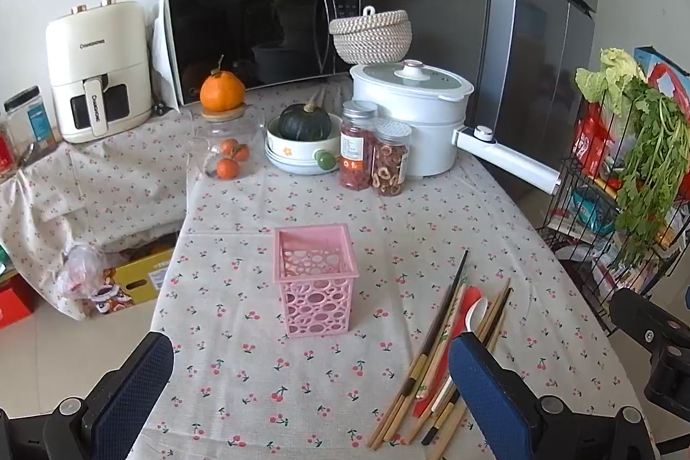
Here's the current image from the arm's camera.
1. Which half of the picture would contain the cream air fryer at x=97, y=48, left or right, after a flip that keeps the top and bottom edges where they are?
right
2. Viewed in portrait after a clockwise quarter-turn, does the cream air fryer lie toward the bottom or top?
top
